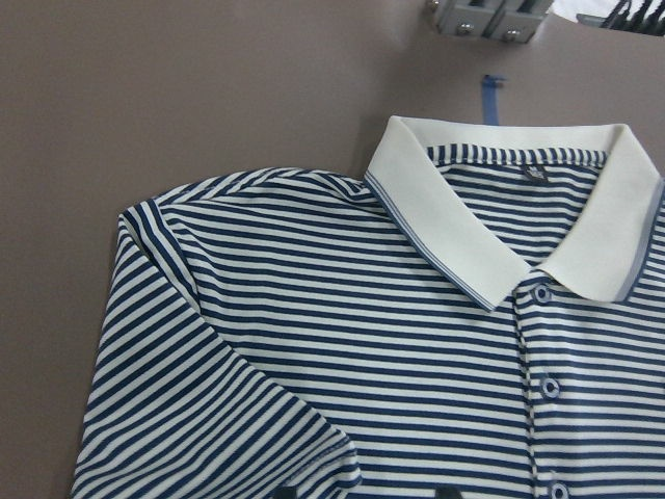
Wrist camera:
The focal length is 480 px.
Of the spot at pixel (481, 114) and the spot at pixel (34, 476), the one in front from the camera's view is the spot at pixel (34, 476).
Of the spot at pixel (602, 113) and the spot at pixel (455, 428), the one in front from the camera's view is the spot at pixel (455, 428).
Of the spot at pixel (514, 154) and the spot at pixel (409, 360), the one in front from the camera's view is the spot at pixel (409, 360).
